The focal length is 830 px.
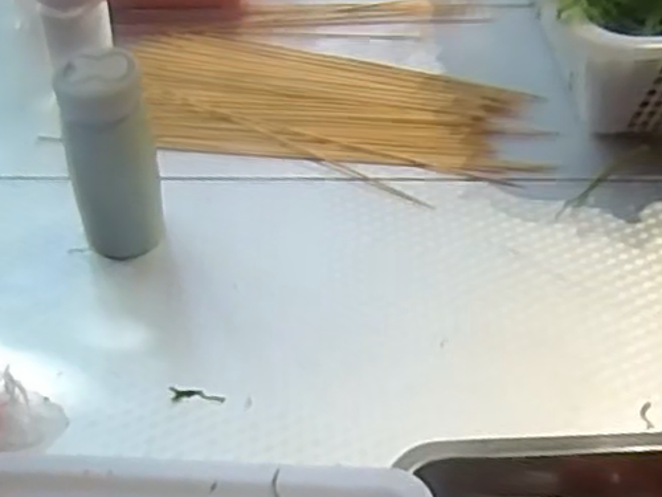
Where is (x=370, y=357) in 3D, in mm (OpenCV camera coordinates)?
(25, 76, 599)

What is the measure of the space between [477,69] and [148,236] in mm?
375

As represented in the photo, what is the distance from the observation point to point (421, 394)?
1.899ft

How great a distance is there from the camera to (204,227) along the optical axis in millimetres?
664

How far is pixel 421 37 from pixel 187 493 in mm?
564

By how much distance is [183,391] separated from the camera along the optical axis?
0.561 m

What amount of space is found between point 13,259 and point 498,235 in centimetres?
37.8

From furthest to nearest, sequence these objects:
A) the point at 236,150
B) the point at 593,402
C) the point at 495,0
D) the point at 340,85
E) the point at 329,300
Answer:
the point at 495,0
the point at 340,85
the point at 236,150
the point at 329,300
the point at 593,402

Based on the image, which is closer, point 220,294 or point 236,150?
point 220,294

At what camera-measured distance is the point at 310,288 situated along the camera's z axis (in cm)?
63.7

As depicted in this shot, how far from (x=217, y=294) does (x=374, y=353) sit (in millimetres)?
123

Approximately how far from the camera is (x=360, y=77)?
799mm

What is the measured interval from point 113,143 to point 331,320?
7.99 inches

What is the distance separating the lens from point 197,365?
0.581 metres

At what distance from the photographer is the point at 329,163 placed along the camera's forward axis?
71.7 cm

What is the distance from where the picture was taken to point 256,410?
0.563m

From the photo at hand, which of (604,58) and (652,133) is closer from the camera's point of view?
(604,58)

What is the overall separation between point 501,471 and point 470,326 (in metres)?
0.117

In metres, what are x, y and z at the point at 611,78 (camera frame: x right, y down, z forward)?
(0.212, -0.132, 0.691)

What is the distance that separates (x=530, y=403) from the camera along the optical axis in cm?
57.2

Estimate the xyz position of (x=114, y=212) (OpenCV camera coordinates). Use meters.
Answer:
(-0.158, -0.026, 0.592)

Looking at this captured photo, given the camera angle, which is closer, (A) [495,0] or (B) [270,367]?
(B) [270,367]

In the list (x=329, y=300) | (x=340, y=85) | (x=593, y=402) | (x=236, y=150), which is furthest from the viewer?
(x=340, y=85)
